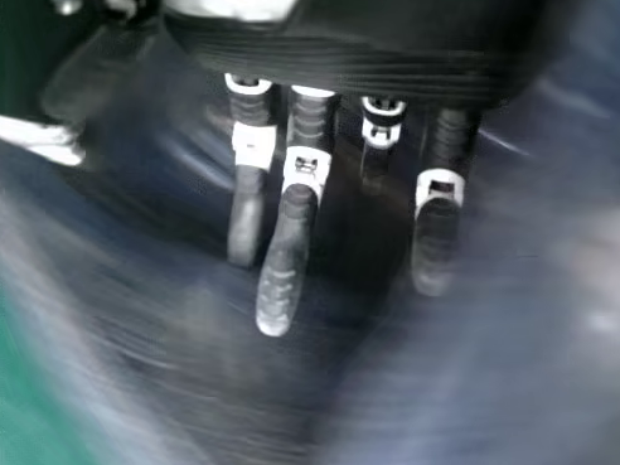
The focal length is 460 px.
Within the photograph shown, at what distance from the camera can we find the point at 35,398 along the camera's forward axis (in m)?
0.14

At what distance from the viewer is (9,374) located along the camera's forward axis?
147 mm

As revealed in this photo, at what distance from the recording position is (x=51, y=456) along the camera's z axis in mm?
129

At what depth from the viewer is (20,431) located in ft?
0.43
